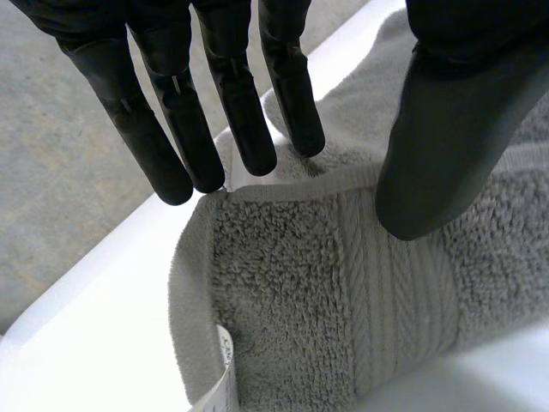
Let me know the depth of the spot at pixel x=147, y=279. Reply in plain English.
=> The distance between the lens and the spot at pixel x=147, y=279 is 37.6 cm.
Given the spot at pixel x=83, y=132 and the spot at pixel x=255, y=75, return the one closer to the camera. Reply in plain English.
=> Out of the spot at pixel x=83, y=132 and the spot at pixel x=255, y=75, closest to the camera is the spot at pixel x=83, y=132.
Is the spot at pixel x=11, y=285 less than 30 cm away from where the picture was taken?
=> no
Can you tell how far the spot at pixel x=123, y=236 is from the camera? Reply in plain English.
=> The spot at pixel x=123, y=236 has a depth from the camera of 53.7 cm.
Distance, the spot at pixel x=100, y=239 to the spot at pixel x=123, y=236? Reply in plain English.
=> In the real scene, the spot at pixel x=100, y=239 and the spot at pixel x=123, y=236 are separated by 9.0 cm, point to point.
